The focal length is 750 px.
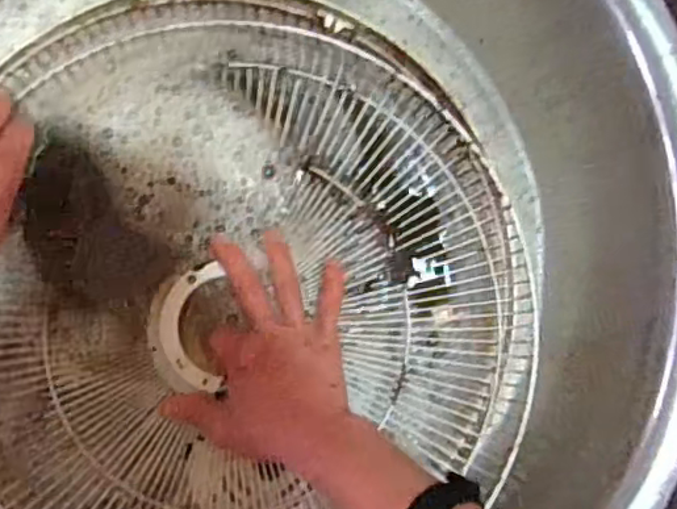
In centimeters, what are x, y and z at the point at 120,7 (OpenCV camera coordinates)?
(-16.0, -18.1, 54.8)

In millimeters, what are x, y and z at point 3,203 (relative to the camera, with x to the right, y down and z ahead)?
(-219, -34, 489)

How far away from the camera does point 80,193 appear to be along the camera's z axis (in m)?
0.58

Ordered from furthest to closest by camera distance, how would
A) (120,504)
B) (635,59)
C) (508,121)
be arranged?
(508,121)
(120,504)
(635,59)

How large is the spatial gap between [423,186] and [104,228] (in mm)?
249

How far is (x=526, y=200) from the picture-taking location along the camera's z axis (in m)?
0.61

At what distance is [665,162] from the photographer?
491 millimetres

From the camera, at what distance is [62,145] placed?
0.57 metres

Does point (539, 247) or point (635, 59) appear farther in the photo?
point (539, 247)

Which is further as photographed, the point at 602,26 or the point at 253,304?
the point at 253,304

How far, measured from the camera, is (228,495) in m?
0.56

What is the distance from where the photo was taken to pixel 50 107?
0.57 metres

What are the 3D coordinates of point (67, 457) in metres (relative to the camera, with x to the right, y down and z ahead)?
(-0.200, 0.149, 0.556)

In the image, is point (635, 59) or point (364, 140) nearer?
point (635, 59)

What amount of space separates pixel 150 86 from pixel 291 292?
192mm

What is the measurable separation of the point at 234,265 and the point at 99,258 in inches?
4.08

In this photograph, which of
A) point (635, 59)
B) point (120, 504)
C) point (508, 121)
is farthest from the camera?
point (508, 121)

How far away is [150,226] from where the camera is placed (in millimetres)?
580

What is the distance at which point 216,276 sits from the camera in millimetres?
582

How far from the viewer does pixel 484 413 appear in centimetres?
56.0

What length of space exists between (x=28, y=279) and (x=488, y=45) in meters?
0.40

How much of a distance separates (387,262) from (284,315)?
0.294 feet

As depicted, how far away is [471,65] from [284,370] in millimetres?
289
